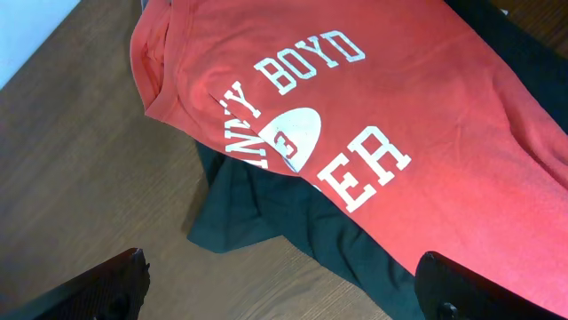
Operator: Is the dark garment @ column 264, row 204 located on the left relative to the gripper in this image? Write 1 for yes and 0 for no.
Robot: 1
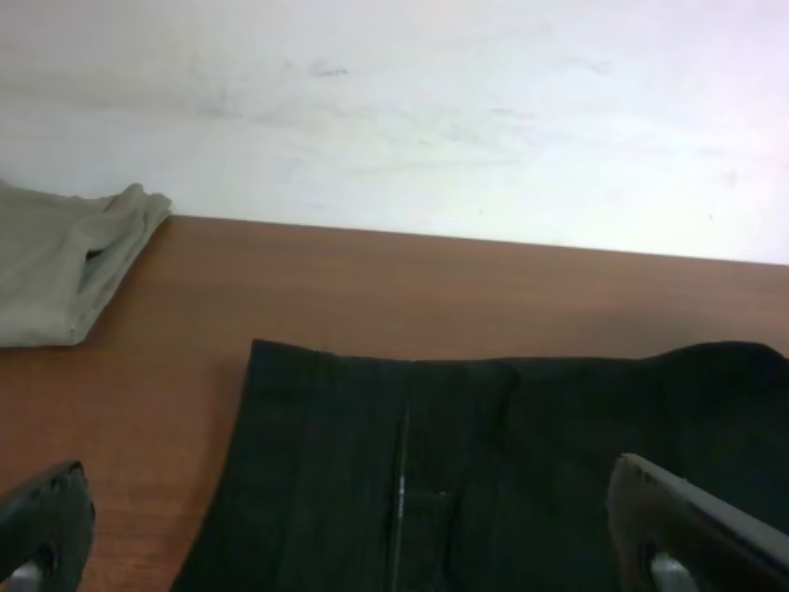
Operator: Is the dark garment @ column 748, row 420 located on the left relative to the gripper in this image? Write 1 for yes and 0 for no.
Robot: 0
